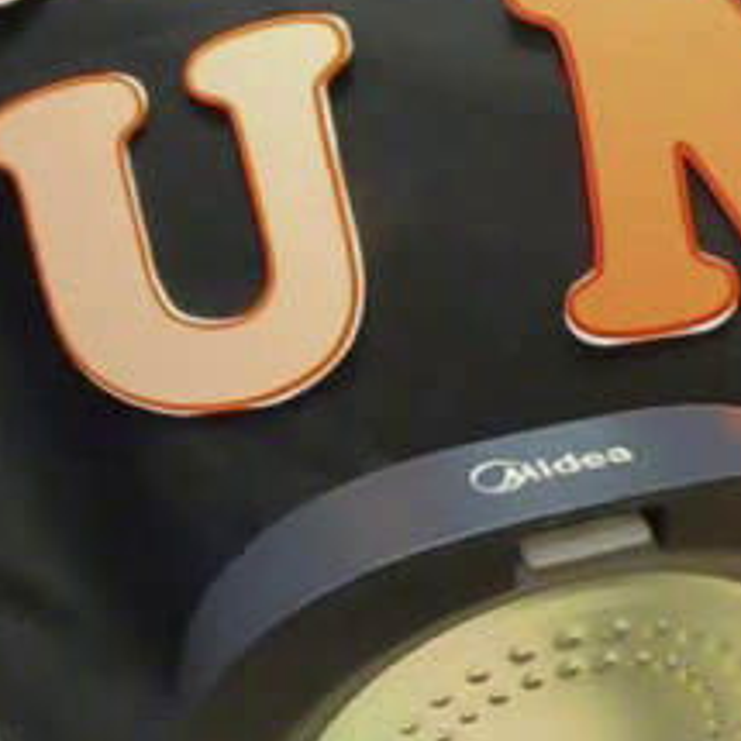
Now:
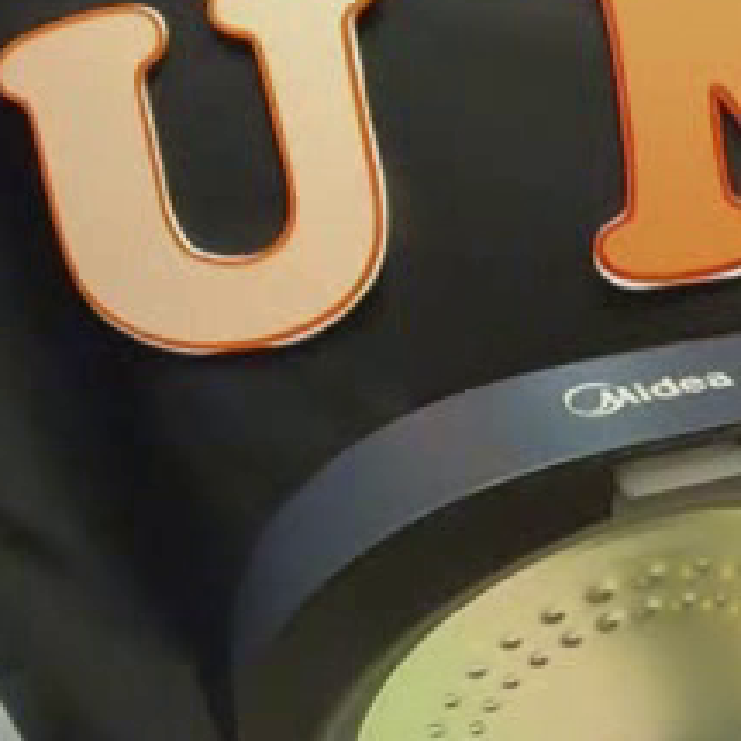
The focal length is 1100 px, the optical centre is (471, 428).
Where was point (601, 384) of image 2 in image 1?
[508, 461]
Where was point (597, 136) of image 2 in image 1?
[566, 195]
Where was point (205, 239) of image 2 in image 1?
[187, 303]
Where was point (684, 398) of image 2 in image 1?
[584, 473]
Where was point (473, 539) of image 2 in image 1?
[388, 607]
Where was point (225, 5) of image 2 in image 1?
[201, 71]
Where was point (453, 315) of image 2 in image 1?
[428, 374]
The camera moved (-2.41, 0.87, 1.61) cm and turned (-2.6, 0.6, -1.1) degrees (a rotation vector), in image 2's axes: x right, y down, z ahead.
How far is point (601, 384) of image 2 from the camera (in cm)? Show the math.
In image 1: (508, 461)
Lens distortion: small
With the camera's turn undone = (508, 461) rotated by (2.6, -0.6, 1.1) degrees = (496, 412)
Parallax in x = 496 − 601 = -105 px
Pixels from centre = 496 − 471 = 25 px
Depth = (focal length × move right − pixels from centre × move ahead) ÷ parallax = (1100 × (-2.41) − 25 × 1.61) ÷ (-105) = (-2651 − 40.25) ÷ (-105) = -2691.25 ÷ (-105) = 25.6 cm
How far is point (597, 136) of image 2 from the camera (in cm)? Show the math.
In image 1: (566, 195)
Lens distortion: too large to triangulate
Depth by eye ≈ 74.2 cm
